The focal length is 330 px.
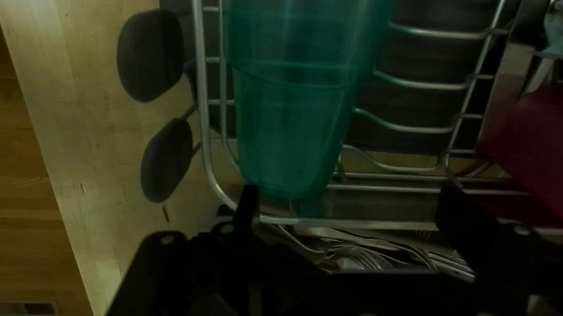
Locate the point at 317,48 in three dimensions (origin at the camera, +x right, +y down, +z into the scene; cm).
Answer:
(1.7, -5.1, 15.5)

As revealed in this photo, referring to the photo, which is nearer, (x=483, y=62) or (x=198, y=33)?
(x=198, y=33)

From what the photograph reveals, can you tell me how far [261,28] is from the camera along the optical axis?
6.05 inches

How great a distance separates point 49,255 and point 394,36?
186.2 cm

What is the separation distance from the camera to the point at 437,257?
355 mm

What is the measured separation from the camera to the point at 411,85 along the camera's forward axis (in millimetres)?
263

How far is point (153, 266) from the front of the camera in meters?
0.095

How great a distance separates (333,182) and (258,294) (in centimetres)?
15.4

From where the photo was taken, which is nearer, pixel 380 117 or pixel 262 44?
pixel 262 44

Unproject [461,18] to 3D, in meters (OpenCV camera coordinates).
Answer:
(0.130, -0.101, 0.239)

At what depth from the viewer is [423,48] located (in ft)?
0.827

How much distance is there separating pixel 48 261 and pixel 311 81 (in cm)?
190.8

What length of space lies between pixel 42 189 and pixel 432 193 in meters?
1.584

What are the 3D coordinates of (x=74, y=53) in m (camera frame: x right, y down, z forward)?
(-0.165, -0.084, 0.266)

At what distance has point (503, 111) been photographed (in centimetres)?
24.8

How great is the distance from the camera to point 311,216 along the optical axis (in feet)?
0.683

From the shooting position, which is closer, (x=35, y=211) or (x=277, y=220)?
(x=277, y=220)

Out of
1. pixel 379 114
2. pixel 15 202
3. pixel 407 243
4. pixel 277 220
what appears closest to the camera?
pixel 277 220

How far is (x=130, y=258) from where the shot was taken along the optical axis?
38.1cm

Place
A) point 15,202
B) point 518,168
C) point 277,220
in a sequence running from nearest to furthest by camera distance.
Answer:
point 277,220 < point 518,168 < point 15,202

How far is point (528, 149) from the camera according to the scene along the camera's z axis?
225mm

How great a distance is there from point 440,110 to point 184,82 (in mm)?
216

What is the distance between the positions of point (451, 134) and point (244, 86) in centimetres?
19.2
